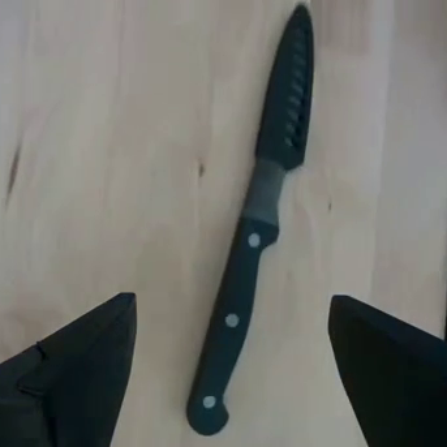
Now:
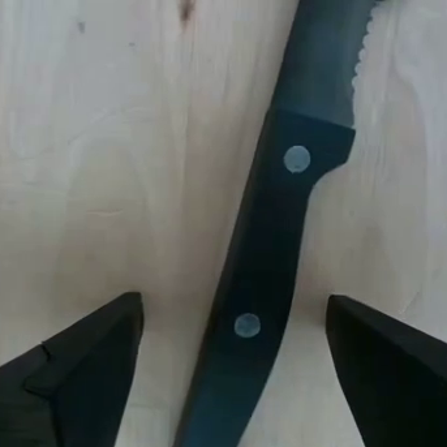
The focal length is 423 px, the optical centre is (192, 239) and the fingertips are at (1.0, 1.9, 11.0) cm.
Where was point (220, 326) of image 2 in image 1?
[214, 322]
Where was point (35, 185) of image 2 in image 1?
[125, 246]
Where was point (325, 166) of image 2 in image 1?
[266, 243]
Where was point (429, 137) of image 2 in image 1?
[313, 232]
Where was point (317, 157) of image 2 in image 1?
[263, 239]
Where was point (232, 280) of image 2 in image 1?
[222, 298]
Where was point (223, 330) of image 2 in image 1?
[215, 324]
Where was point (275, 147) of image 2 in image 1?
[244, 234]
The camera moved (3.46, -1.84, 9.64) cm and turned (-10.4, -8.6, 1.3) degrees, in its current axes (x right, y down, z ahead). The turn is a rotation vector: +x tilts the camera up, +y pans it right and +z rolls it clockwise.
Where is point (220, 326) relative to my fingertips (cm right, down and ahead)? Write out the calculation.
Match in image 1: (214, 322)
Lens distortion: small
Without the rotation = (214, 322) rotated by (10.4, 8.6, -1.3) degrees = (279, 244)
Parallax in y = 244 − 326 = -82 px
Pixels from centre = 244 − 239 = 5 px
Depth = (focal length × move down − pixels from centre × move ahead) ÷ parallax = (423 × (-1.84) − 5 × 9.64) ÷ (-82) = (-778.32 − 48.2) ÷ (-82) = -826.52 ÷ (-82) = 10.1 cm
Right of the camera = (x − centre x) × depth ÷ focal length = (220 − 192) × 10.1 ÷ 423 = 0.7 cm
Down from the camera = (y − centre y) × depth ÷ focal length = (326 − 239) × 10.1 ÷ 423 = 2.1 cm
Offset = (right, down, depth) − fingertips = (0.7, 2.1, 10.1) − (1.0, 1.9, 11.0) = (-0.3, 0.2, -0.9) cm
Between the fingers? yes
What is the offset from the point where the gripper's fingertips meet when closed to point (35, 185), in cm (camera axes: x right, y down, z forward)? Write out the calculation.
Match in image 1: (125, 246)
Lens distortion: small
Without the rotation = (125, 246) rotated by (10.4, 8.6, -1.3) degrees = (188, 170)
Parallax in x = 188 − 35 = 153 px
Pixels from centre = 188 − 192 = -4 px
Depth = (focal length × move right − pixels from centre × move ahead) ÷ parallax = (423 × 3.46 − (-4) × 9.64) ÷ 153 = (1463.58 − (-38.56)) ÷ 153 = 1502.14 ÷ 153 = 9.8 cm
Right of the camera = (x − centre x) × depth ÷ focal length = (35 − 192) × 9.8 ÷ 423 = -3.6 cm
Down from the camera = (y − centre y) × depth ÷ focal length = (185 − 239) × 9.8 ÷ 423 = -1.3 cm
Offset = (right, down, depth) − fingertips = (-3.6, -1.3, 9.8) − (1.0, 1.9, 11.0) = (-4.6, -3.2, -1.2) cm
Between the fingers? no
